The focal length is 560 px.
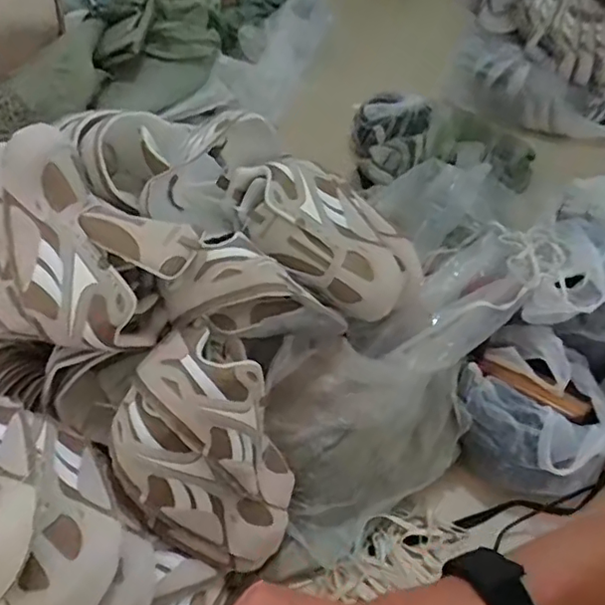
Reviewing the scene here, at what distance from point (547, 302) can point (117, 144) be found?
0.64 metres

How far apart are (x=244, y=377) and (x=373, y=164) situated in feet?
2.32

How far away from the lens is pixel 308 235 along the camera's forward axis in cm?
72.4

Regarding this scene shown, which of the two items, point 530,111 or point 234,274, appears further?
point 530,111

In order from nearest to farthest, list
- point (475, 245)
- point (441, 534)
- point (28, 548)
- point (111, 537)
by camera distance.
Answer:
point (28, 548) → point (111, 537) → point (441, 534) → point (475, 245)

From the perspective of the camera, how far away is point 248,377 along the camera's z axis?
0.62m

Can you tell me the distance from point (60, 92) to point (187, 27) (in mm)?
339

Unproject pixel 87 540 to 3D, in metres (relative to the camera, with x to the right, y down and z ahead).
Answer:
(-0.210, 0.232, 0.550)

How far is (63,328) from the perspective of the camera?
23.66 inches

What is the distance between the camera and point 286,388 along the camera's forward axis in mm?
743

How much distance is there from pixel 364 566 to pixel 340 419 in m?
0.18

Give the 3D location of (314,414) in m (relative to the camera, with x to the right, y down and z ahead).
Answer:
(0.016, 0.146, 0.734)

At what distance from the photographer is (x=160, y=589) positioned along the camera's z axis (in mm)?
602

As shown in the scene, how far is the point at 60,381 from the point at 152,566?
0.24 metres

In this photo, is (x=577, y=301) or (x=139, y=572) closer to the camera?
(x=139, y=572)

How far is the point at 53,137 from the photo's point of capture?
60.6 cm

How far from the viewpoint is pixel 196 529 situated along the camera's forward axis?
24.60 inches

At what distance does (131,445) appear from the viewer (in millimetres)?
599

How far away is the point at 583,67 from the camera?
1.49 metres

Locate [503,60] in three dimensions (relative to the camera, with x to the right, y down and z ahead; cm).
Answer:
(50.2, -60.6, 141.3)

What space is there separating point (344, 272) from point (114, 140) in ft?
1.22

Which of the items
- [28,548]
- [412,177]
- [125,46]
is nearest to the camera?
[28,548]

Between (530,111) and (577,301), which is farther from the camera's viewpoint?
(530,111)
